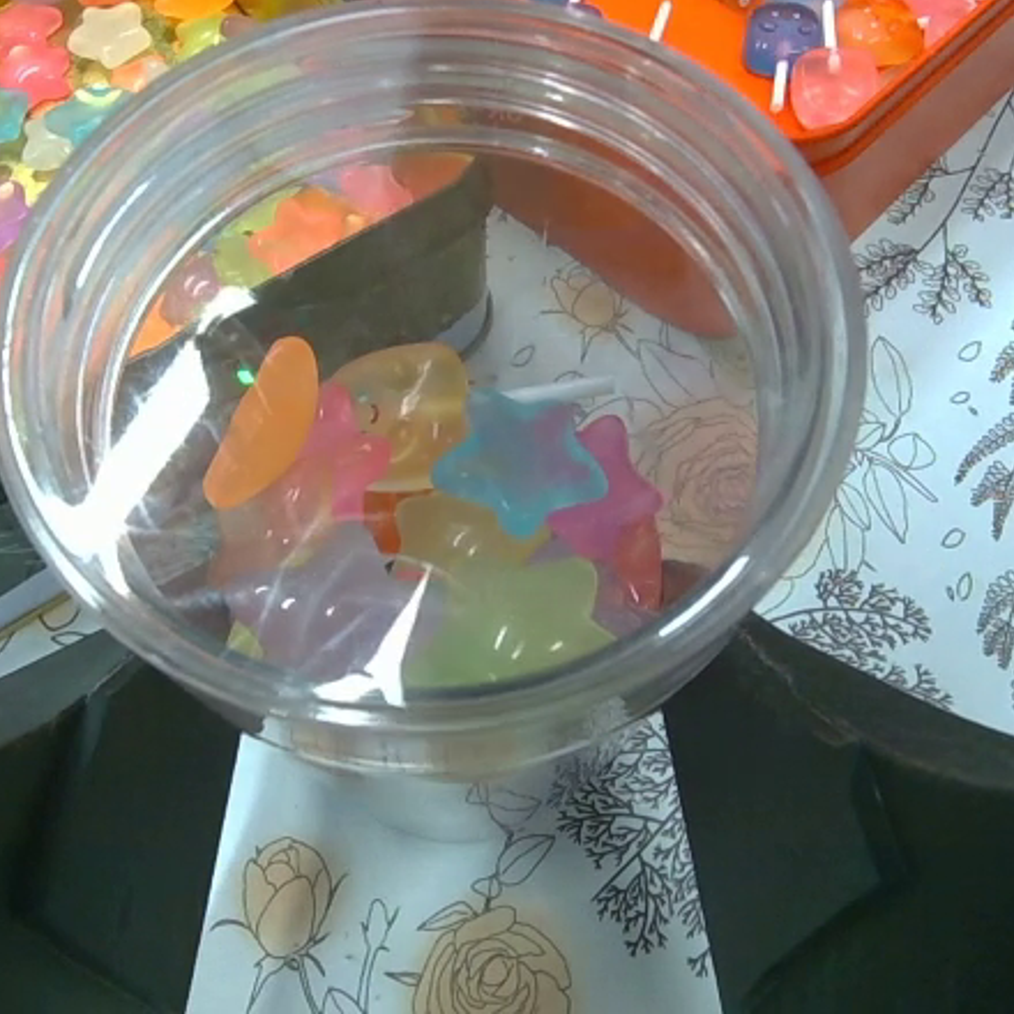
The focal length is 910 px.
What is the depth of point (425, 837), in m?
0.163
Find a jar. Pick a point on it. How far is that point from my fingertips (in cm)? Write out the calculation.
Where the fingertips would meet: pixel (452, 578), depth ~ 14.9 cm
Jar: pixel (706, 333), depth ~ 9.3 cm
Forward = object depth - fingertip depth = 9.3 - 14.9 = -5.6 cm
Right of the fingertips ~ 2.7 cm
Down from the fingertips ~ -3.2 cm
Distance = sqrt(forward**2 + right**2 + down**2) = sqrt((-5.6)**2 + 2.7**2 + (-3.2)**2) = 7.0 cm
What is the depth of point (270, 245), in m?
0.096
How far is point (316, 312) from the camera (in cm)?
10.8
